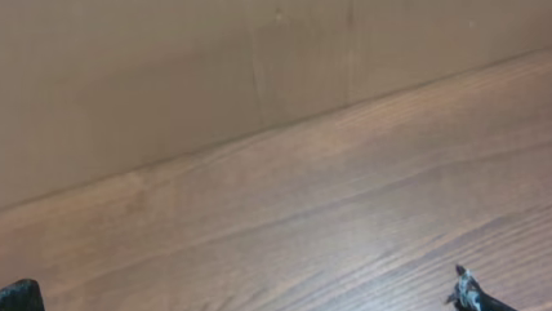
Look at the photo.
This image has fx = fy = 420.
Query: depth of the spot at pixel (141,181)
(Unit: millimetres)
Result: 696 mm
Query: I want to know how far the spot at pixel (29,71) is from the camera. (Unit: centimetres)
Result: 50.2 cm
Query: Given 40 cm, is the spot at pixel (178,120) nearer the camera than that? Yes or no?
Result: no
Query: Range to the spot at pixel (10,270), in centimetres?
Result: 63.3 cm
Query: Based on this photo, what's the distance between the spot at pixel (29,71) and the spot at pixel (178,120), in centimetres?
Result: 21.7 cm
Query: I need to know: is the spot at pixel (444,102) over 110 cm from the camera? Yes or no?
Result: no
